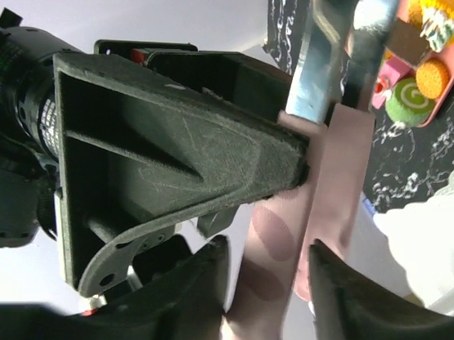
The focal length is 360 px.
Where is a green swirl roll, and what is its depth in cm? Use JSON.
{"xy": [408, 105], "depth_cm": 45.3}
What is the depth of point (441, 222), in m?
0.322
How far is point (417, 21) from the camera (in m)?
0.400
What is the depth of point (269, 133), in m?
0.090
